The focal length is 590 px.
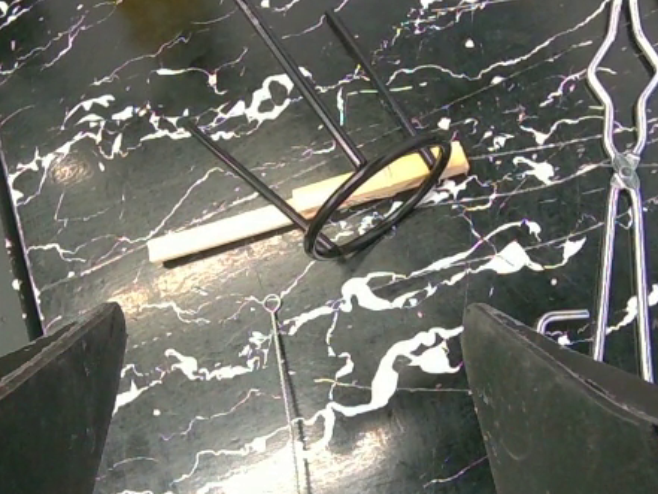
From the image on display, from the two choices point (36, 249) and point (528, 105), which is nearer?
point (528, 105)

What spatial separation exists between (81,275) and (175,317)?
67mm

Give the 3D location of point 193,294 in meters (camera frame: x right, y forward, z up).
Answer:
(-0.075, 0.320, -0.026)

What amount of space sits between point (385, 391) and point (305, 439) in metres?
0.047

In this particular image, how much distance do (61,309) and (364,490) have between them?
0.198m

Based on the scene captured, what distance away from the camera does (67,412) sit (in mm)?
110

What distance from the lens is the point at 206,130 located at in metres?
0.342

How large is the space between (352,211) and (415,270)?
0.046 metres

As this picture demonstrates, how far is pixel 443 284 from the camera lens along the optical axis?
0.296 metres

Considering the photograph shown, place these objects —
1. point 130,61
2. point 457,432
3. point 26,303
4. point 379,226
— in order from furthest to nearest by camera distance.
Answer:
point 130,61 > point 26,303 > point 379,226 > point 457,432

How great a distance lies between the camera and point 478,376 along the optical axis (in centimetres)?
13.8

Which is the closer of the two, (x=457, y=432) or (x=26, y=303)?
(x=457, y=432)

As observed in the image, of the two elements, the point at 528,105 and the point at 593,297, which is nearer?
the point at 593,297

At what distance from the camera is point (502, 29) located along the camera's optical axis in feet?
1.053

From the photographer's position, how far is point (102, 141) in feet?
1.164

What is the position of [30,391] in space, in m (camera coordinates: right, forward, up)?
(-0.050, 0.094, -0.024)

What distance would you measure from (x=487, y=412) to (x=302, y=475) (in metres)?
0.180

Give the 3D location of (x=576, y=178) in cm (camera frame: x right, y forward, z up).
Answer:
(12.3, 29.6, 3.4)

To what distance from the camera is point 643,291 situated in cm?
27.5

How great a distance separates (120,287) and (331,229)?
127 millimetres

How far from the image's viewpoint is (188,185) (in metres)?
0.336

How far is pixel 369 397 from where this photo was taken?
290 millimetres

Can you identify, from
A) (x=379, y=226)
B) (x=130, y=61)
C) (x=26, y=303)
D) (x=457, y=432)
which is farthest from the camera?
(x=130, y=61)
